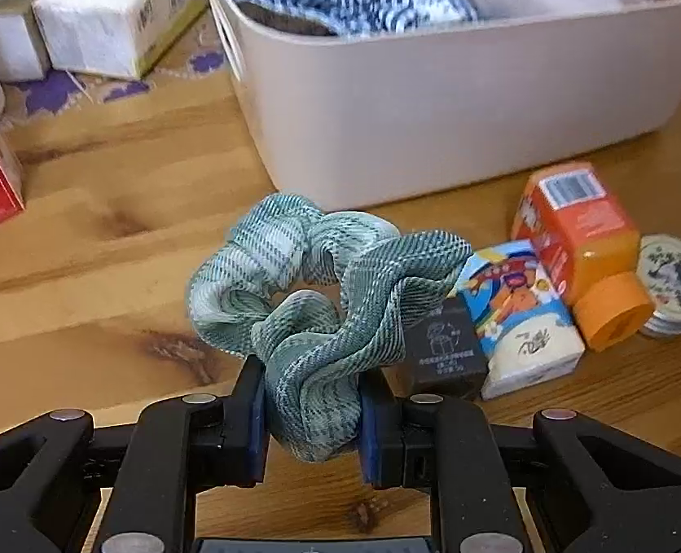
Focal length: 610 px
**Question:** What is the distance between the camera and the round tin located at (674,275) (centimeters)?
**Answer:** I'd say 27.9 cm.

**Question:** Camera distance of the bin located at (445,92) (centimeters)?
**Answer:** Its depth is about 25.4 cm.

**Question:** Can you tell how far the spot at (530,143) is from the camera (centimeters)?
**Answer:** 31.2 cm, roughly.

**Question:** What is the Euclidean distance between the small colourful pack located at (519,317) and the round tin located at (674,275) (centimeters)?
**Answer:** About 9.3 cm, straight-line.

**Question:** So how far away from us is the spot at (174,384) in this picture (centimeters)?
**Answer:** It's 27.1 cm away.

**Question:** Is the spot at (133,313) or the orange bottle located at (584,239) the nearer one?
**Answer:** Going with the orange bottle located at (584,239).

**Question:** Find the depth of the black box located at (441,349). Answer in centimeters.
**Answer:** Roughly 24.7 cm from the viewpoint.

